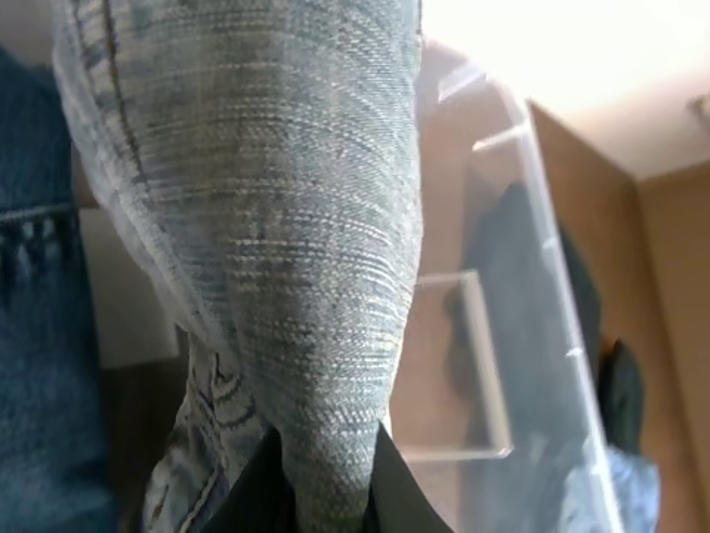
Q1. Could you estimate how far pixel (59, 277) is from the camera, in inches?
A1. 5.3

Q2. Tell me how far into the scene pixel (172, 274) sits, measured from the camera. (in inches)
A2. 3.4

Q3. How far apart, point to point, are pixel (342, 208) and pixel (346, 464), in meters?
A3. 0.039

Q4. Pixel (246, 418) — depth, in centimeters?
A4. 9.5

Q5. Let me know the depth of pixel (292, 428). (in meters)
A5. 0.070

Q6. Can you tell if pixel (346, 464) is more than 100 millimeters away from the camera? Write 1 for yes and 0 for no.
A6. 0

